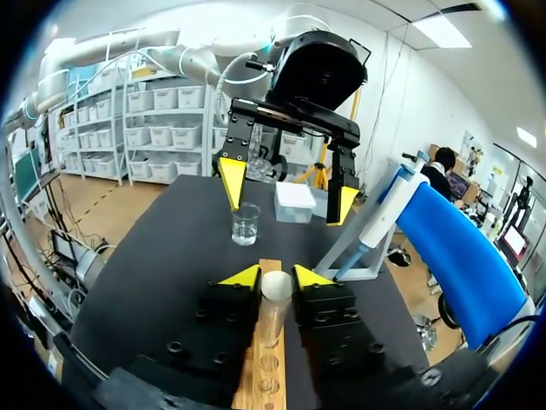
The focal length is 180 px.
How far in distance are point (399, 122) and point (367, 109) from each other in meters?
0.61

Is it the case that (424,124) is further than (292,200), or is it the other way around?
(424,124)

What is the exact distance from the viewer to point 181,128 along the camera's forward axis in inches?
61.01

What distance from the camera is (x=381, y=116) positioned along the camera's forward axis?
198.4 cm

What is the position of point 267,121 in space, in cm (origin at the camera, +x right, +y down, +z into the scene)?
(-0.5, -8.2, 16.6)

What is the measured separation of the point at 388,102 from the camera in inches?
73.41

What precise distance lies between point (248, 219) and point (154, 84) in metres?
2.56

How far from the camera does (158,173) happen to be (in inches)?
71.32

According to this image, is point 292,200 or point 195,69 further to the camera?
point 292,200

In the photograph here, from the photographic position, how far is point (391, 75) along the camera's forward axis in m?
1.65

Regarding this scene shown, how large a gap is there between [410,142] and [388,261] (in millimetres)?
1951

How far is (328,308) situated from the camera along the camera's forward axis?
0.07 m

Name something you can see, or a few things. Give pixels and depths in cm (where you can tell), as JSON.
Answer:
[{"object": "tube", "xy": [272, 302]}, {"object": "pipette", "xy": [387, 206], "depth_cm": 19.6}, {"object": "blue stand", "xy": [457, 250]}]

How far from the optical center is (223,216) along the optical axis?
1.647 feet

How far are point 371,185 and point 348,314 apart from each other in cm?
285.2

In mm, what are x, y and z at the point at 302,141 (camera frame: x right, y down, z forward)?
(284, -619, 1689)

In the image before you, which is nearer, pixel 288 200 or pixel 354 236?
pixel 354 236

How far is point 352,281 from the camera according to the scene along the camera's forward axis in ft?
1.17
